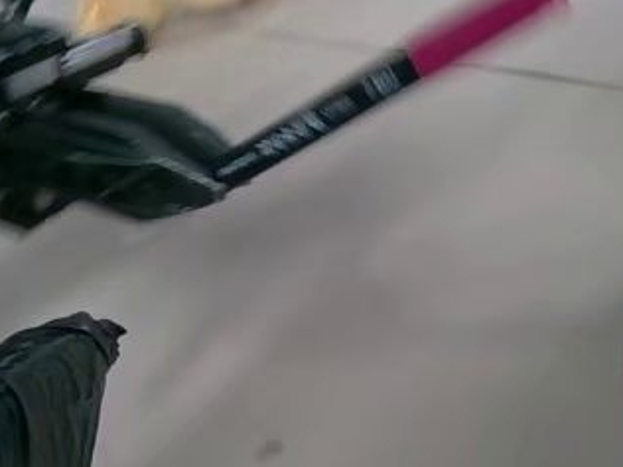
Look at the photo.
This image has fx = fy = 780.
what is distance of point (302,434) to the camera
(in m)
Answer:
Around 0.230 meters
Is the distance from the camera to point (278,369) greater than the distance to point (10,442)?
Answer:
Yes
Taking 0.2 meters as the threshold, is point (381,333) beyond it from the camera?
Answer:
Yes
What distance is point (365,91) from the camera at? (in m)
Answer:
Around 0.225 meters
Range to point (357,330)? (in m)
Answer:
Around 0.256 meters
